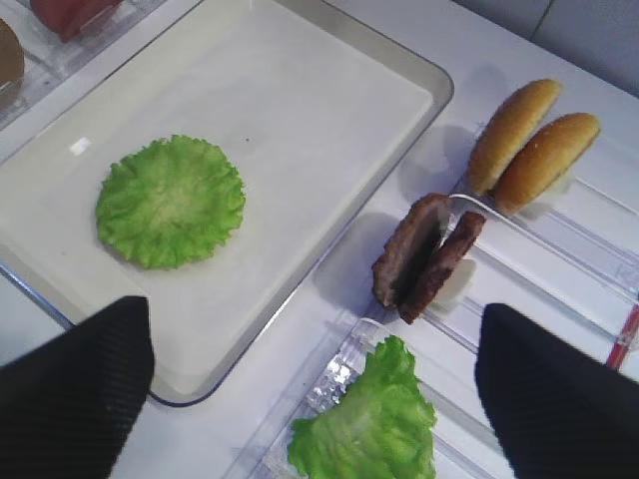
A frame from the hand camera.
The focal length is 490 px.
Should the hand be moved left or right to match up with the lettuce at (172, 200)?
left
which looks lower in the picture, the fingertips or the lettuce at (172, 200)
the fingertips
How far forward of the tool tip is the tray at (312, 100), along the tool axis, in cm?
around 36.3 cm
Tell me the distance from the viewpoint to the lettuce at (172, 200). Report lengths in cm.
around 38.9 cm
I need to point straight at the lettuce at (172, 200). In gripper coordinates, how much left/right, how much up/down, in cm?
11.7 cm left, 5.7 cm down
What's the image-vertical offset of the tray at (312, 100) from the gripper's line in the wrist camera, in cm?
0.8 cm up
